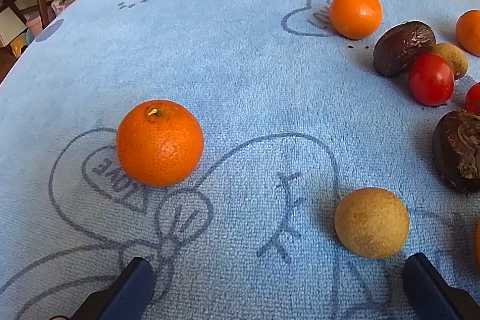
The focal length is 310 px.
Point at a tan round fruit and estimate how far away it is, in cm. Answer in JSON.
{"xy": [372, 224], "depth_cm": 10.0}
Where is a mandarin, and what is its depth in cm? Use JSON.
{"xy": [160, 141], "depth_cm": 11.4}
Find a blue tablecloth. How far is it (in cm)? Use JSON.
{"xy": [232, 54], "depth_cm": 18.8}
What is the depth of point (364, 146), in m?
0.144
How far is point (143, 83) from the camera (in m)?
0.174
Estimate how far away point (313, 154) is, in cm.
14.1
